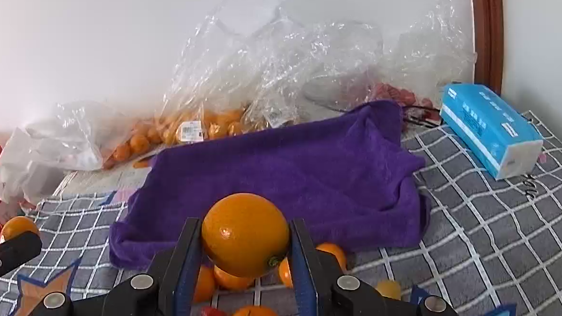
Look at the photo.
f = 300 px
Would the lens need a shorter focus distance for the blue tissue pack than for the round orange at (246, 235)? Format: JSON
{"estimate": "no"}
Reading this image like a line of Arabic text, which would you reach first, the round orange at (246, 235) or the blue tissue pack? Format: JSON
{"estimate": "the blue tissue pack"}
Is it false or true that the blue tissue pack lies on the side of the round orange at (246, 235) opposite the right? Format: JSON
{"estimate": "false"}
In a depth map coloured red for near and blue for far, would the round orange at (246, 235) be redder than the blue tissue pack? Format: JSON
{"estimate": "yes"}
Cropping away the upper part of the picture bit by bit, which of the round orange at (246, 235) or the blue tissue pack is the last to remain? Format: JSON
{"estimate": "the round orange"}
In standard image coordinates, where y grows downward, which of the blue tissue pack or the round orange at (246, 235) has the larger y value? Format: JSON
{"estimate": "the round orange"}
